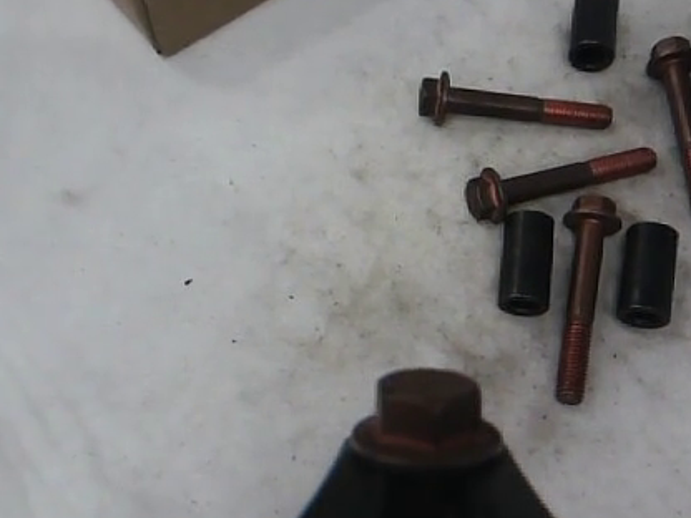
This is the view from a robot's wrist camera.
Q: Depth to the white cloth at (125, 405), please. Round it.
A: 27 centimetres
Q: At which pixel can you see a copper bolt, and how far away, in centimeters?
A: (426, 412), 10 centimetres
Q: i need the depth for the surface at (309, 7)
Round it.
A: 34 centimetres
